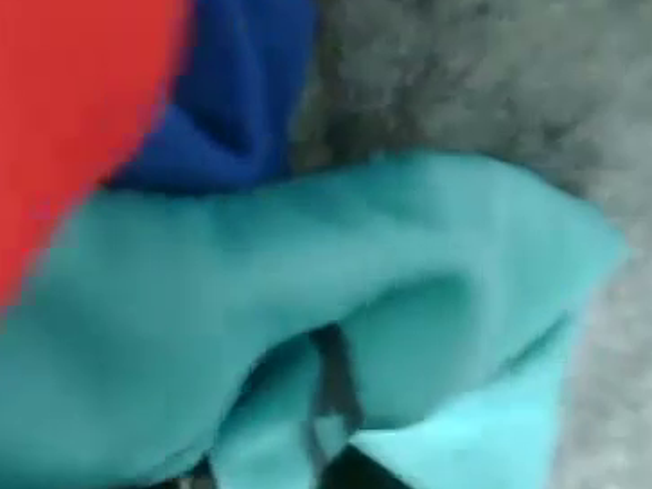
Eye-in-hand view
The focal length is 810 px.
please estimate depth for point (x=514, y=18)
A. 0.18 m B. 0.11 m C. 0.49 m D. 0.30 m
B

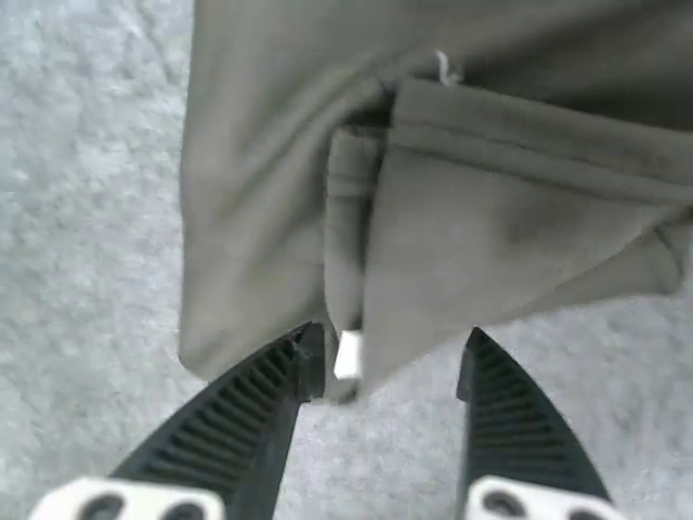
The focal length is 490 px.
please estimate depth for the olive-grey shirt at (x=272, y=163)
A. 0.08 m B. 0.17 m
B

